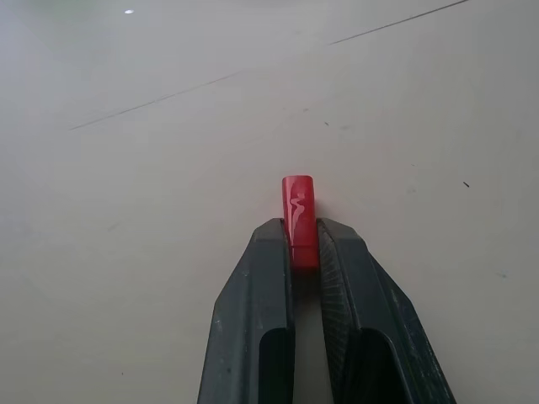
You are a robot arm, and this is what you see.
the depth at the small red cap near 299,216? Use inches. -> 3.8
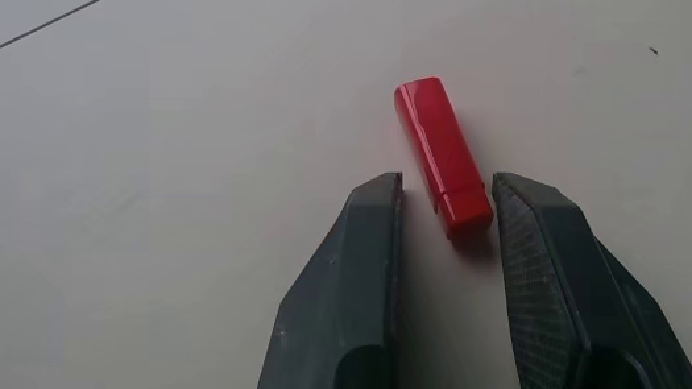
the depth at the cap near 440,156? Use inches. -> 3.9
